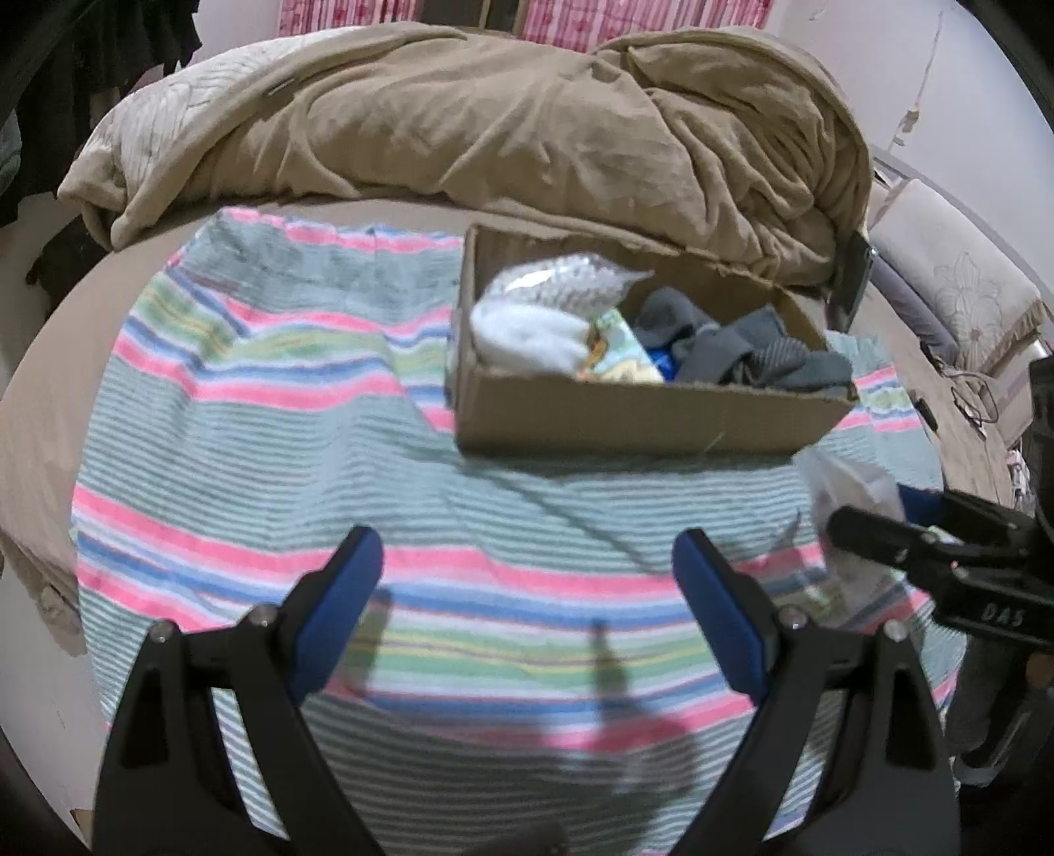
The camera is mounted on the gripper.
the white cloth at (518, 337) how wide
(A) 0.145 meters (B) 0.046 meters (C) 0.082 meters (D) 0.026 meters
(B)
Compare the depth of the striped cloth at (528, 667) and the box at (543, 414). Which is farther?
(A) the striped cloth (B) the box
(B)
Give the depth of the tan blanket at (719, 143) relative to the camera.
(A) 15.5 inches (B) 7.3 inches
(A)
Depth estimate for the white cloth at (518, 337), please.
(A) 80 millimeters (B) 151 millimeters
(B)
